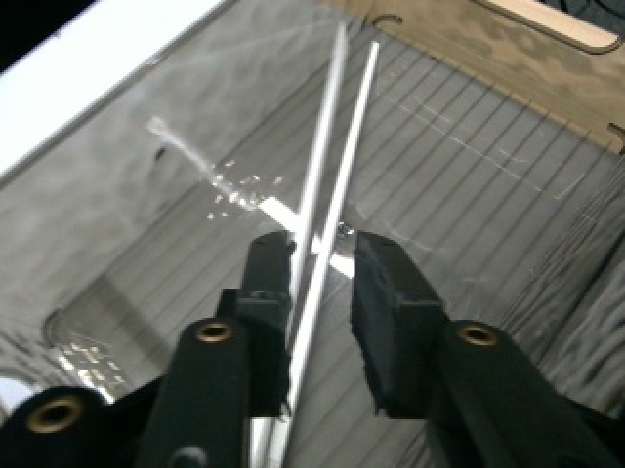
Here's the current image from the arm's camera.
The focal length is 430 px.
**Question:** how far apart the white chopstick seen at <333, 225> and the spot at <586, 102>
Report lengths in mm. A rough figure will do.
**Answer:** 136

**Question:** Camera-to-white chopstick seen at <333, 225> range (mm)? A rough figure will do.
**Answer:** 200

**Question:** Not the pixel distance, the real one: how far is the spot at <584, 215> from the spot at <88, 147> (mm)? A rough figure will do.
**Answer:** 210

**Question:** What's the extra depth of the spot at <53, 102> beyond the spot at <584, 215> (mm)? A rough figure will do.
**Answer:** 39

